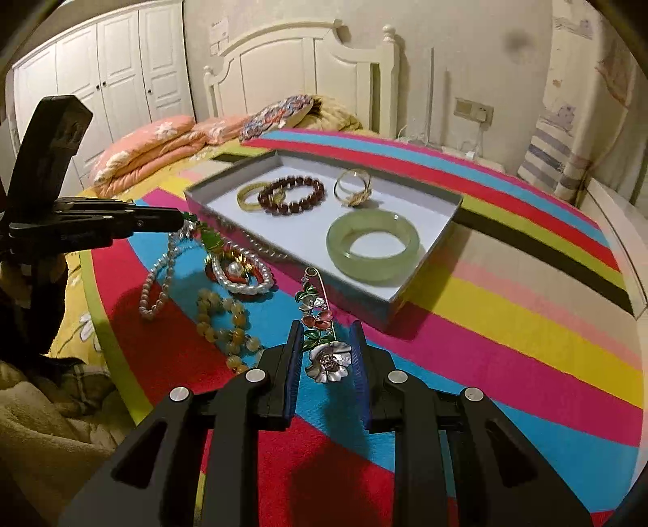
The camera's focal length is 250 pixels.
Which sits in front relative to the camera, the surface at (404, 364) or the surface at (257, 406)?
The surface at (257, 406).
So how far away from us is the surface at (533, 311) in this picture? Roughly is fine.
Maybe 15 centimetres.
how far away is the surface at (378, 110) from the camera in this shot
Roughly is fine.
Close to 101 centimetres.
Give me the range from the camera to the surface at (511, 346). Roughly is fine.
Its depth is about 14 centimetres.
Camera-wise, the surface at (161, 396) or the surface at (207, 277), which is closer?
The surface at (161, 396) is nearer the lens.
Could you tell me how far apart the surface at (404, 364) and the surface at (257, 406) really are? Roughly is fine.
Roughly 10 centimetres.
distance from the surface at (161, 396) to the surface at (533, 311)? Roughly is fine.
About 29 centimetres apart.
